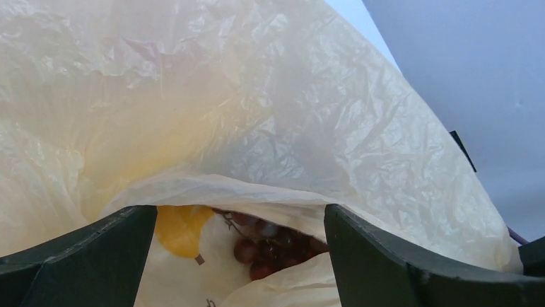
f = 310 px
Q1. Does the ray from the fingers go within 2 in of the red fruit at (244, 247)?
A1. No

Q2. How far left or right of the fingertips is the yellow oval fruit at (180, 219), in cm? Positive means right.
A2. -4.7

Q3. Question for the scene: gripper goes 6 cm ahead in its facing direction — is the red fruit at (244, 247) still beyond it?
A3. No

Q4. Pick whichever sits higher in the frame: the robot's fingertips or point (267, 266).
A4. The robot's fingertips

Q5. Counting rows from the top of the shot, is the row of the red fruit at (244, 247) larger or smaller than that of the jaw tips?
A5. Larger

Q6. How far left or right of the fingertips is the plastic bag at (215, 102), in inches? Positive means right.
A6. -0.9

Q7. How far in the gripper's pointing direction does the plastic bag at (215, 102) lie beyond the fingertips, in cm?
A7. 11.8

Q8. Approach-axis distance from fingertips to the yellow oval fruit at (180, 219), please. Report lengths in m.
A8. 0.038

